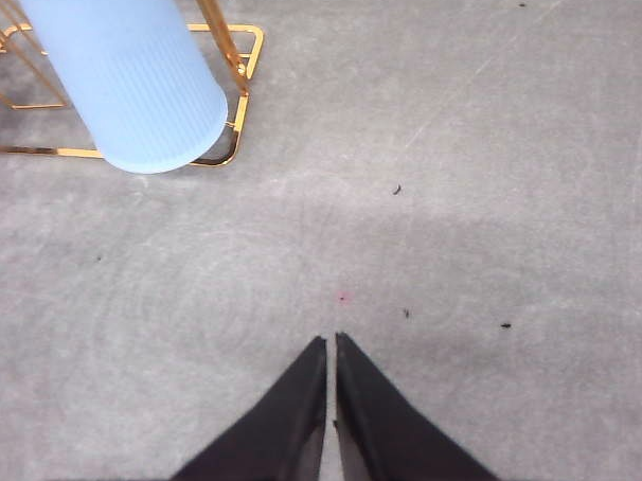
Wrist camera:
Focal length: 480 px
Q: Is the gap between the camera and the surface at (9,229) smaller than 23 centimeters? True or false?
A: false
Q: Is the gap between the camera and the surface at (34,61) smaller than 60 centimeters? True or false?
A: true
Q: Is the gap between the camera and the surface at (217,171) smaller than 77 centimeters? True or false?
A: true
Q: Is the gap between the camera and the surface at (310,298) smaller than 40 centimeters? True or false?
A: true
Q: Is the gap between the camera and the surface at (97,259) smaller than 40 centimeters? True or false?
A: true
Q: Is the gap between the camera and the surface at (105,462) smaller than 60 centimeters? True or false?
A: true
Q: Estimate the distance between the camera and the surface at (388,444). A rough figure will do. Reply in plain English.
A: I'd estimate 7 centimeters.
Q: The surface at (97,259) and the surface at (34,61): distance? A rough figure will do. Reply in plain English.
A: Close to 20 centimeters.
